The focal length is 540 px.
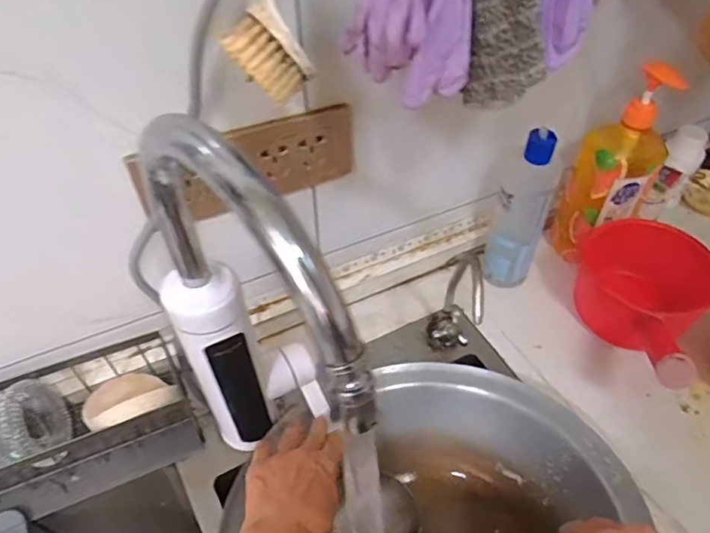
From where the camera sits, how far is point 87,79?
16.37 inches

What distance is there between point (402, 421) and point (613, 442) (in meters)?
0.24

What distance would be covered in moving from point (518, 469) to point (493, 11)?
17.89 inches

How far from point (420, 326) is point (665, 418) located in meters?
0.31

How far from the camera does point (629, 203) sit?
2.188ft

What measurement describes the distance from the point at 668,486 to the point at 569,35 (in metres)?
0.47

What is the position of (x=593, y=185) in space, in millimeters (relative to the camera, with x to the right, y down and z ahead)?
(300, -98, 661)

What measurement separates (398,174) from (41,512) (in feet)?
1.62

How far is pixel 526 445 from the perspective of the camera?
563 mm

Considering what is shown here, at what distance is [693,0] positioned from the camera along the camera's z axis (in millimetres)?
628

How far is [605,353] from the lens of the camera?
0.65 metres

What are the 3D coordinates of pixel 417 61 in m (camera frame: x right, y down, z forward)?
(0.043, -0.127, 0.360)

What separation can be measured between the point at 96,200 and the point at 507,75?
329 millimetres

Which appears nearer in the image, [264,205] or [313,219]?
[264,205]

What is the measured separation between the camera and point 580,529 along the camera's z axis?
1.321ft

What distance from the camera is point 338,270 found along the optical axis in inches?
26.25

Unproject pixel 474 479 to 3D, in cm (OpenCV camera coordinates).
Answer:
(14.0, 24.7, 58.2)

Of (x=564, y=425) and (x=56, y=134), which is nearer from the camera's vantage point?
(x=56, y=134)

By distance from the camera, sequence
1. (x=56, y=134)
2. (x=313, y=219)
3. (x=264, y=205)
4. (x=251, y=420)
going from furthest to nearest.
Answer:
1. (x=313, y=219)
2. (x=251, y=420)
3. (x=56, y=134)
4. (x=264, y=205)

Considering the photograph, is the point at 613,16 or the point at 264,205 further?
the point at 613,16

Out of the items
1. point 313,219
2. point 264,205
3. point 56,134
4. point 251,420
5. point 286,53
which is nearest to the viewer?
point 264,205

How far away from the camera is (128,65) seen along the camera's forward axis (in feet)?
1.37

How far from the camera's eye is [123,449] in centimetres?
54.9
